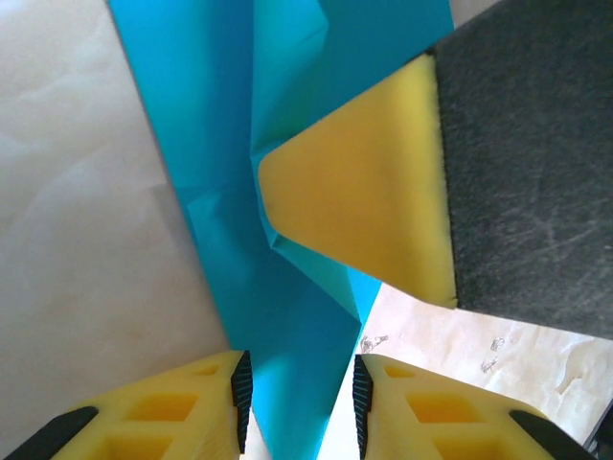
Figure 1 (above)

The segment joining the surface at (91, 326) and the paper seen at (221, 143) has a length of 4.9 cm.
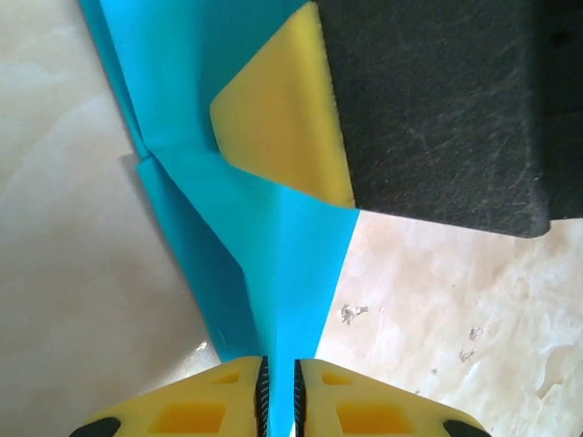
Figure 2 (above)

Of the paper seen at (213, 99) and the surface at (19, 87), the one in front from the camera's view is the surface at (19, 87).
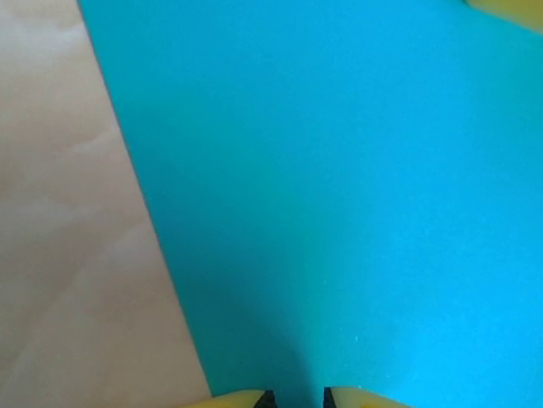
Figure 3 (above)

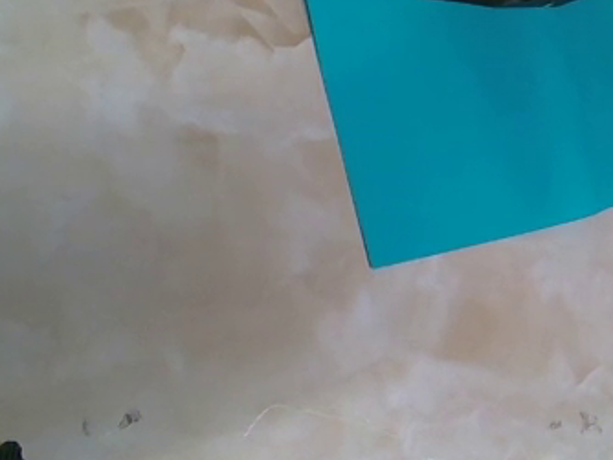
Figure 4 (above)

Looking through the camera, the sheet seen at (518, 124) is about 25.2 cm away.
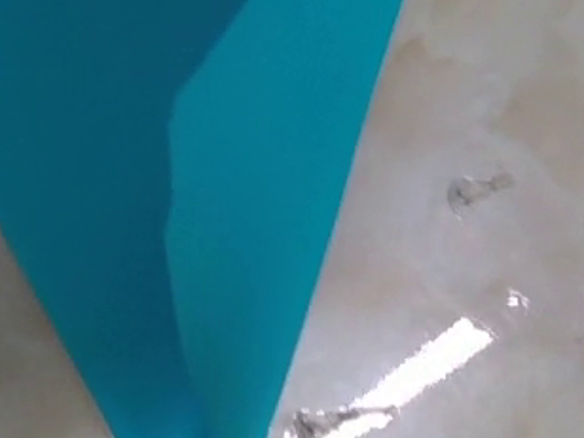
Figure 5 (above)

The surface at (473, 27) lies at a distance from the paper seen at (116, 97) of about 6.8 cm.
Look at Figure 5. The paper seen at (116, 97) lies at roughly 12.5 cm from the camera.
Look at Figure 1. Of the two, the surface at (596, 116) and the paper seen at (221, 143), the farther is the paper seen at (221, 143).
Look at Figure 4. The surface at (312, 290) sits 20.4 cm from the camera.
